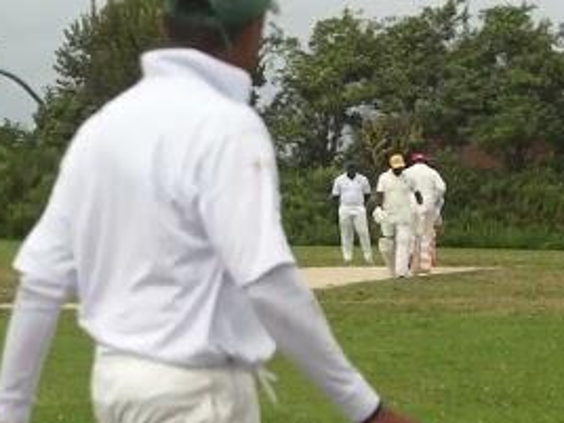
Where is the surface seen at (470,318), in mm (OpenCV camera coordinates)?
(2012, 1146, 24266)

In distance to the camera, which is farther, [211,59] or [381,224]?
[381,224]

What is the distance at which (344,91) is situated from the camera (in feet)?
218

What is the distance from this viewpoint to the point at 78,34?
6534 cm

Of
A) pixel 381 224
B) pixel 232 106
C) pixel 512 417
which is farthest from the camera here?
pixel 381 224

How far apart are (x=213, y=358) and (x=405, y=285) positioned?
25940mm

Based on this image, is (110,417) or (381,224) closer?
(110,417)

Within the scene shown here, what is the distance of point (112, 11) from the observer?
6439 cm

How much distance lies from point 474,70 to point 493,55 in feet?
2.66

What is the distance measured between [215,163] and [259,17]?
1.70ft

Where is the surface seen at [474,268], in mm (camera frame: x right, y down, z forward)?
(3270, 965, 38566)

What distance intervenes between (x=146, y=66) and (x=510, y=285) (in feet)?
89.1

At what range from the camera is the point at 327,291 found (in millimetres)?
29480

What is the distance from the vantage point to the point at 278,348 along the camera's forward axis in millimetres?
4979

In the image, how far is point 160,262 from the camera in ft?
16.5

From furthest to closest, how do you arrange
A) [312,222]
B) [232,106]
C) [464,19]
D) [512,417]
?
[464,19]
[312,222]
[512,417]
[232,106]

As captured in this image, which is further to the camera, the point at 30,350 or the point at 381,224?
the point at 381,224

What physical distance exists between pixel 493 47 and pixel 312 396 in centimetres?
5211

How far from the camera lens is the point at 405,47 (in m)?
67.9

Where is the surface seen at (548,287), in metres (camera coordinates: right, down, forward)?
(3.70, 1.05, 31.54)

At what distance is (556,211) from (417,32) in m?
8.56

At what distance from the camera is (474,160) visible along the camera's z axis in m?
67.5

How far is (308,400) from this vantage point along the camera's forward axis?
53.1 feet
